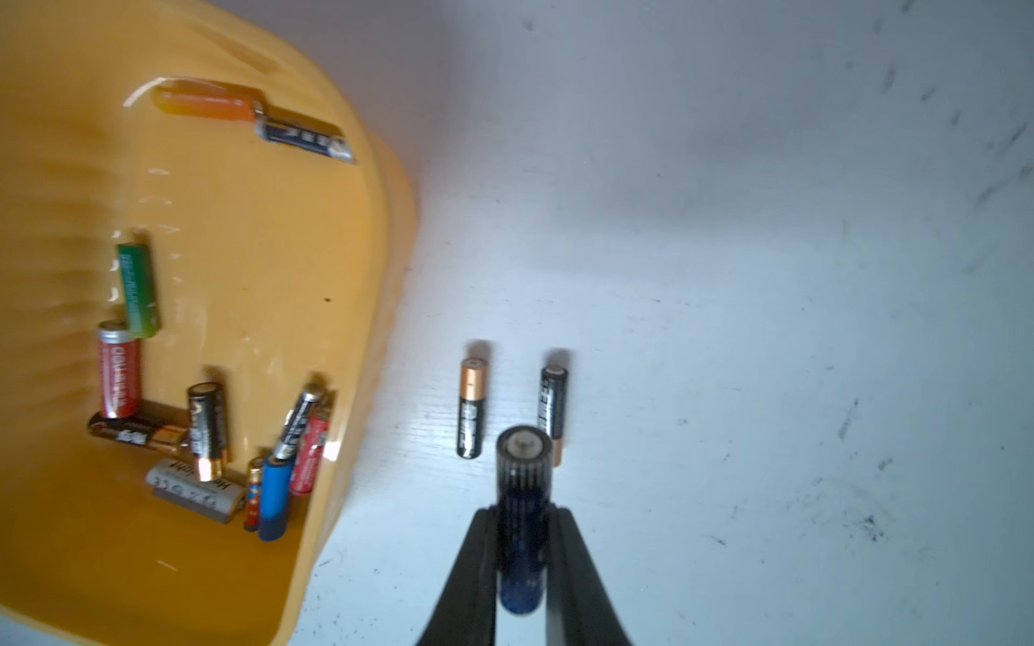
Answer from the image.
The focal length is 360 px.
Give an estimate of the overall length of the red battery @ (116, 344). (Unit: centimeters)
Approximately 4.9 cm
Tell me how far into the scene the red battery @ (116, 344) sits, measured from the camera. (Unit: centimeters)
Approximately 18.0 cm
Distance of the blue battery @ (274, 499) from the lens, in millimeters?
Approximately 192 mm
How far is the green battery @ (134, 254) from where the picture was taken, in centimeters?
Approximately 17.2 cm
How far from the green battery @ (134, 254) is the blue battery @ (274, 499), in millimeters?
Approximately 131 mm
